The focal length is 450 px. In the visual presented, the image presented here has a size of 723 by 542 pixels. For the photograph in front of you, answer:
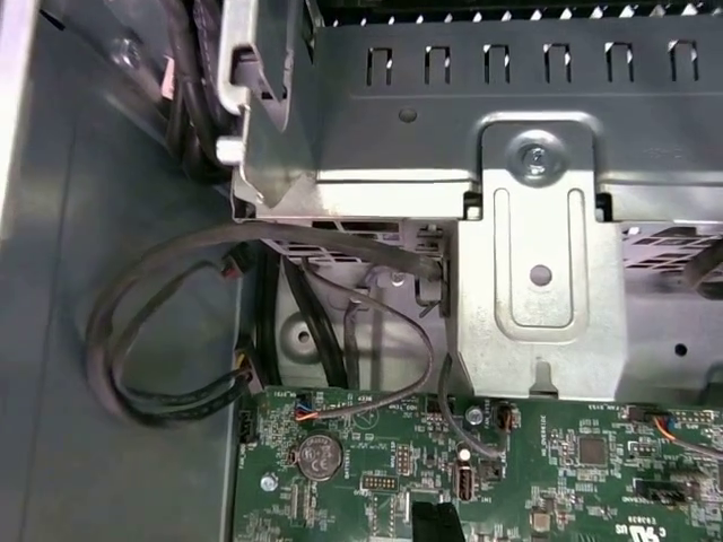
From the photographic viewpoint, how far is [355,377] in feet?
0.683

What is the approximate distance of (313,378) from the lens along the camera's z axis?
0.689 feet

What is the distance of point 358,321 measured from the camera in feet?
0.691
